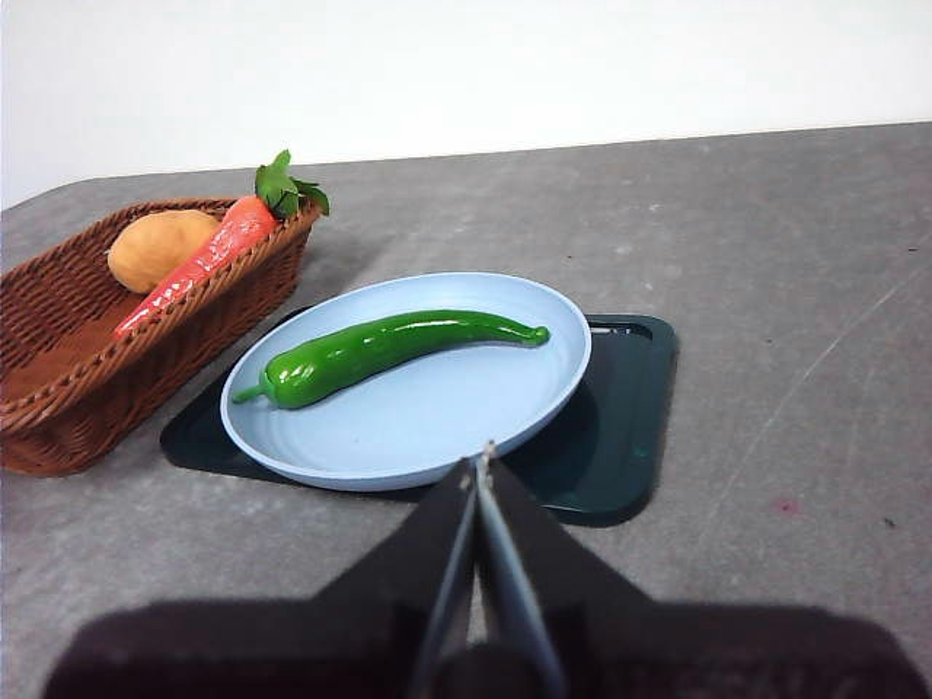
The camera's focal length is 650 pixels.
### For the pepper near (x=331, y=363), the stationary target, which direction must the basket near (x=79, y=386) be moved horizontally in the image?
right

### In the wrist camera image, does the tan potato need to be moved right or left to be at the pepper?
right

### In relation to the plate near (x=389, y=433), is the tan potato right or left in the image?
left

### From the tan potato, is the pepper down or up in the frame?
down

